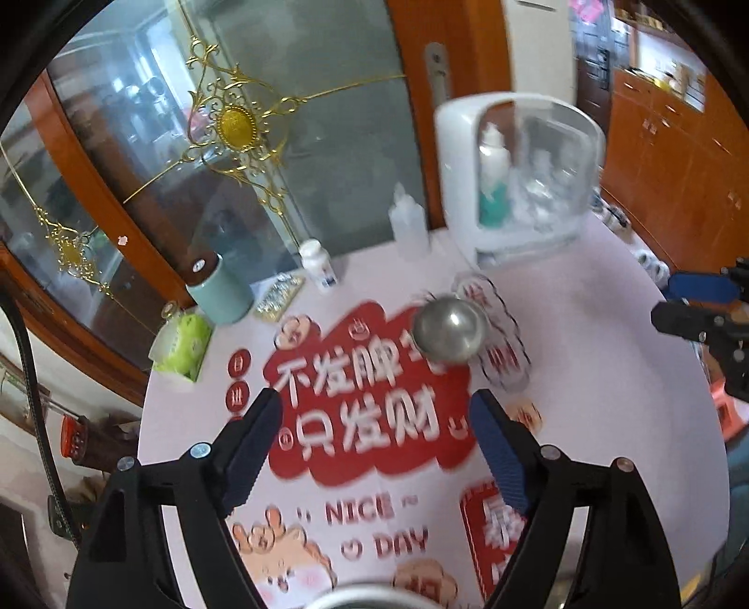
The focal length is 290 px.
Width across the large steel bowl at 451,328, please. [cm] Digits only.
11
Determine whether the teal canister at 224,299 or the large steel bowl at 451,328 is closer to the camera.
large steel bowl
